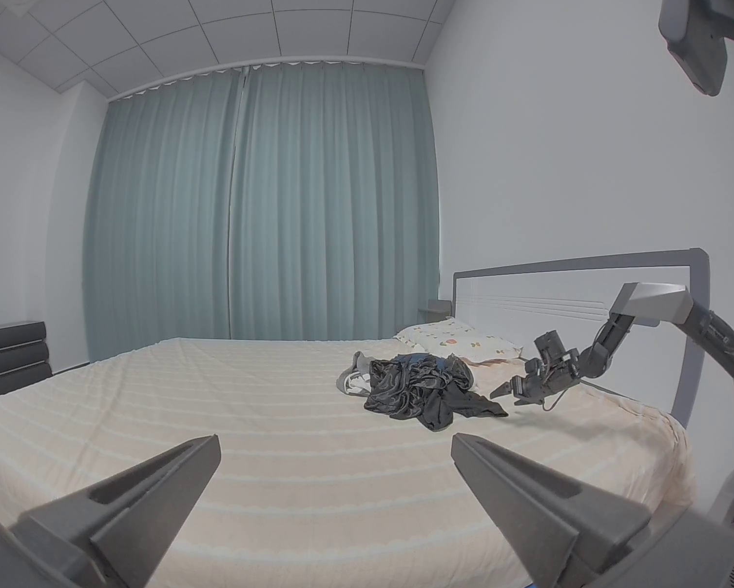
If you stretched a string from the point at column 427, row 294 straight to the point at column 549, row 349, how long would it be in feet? 5.4 feet
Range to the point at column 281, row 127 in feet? 6.1 feet
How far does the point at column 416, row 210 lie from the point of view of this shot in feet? 6.8 feet
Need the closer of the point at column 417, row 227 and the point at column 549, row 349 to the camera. the point at column 549, row 349
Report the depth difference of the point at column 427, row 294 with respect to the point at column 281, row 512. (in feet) 6.0 feet
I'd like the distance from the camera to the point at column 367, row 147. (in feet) 6.5 feet
